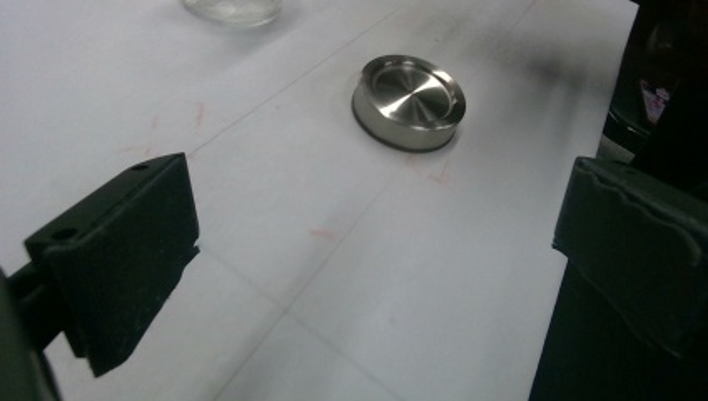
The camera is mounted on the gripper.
1. How far is point (401, 204) to point (653, 248) (centimeters)? Tell me briefly.
Roughly 13.8 centimeters in a straight line.
2. How far is the lid located at (409, 101) to point (137, 25) (centimeters)? Tell me briefly.
Roughly 18.9 centimeters in a straight line.
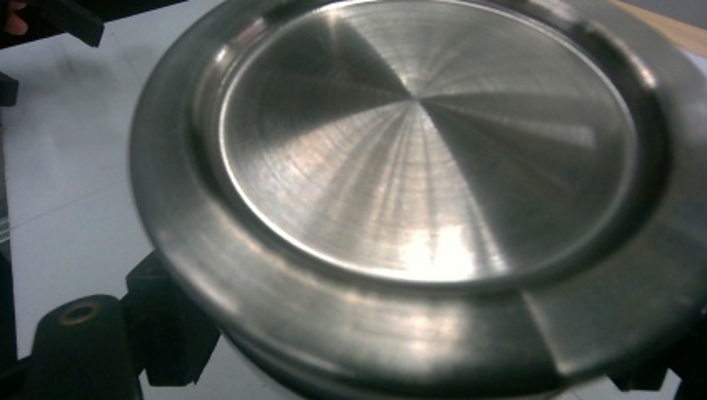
3. How far is point (102, 184) to point (64, 124) (centimeters)? Tell me briefly.
Roughly 8.6 centimeters in a straight line.
4. How far is point (52, 154) to point (110, 169) (centimeters)? Tell me briefly.
Roughly 5.3 centimeters in a straight line.
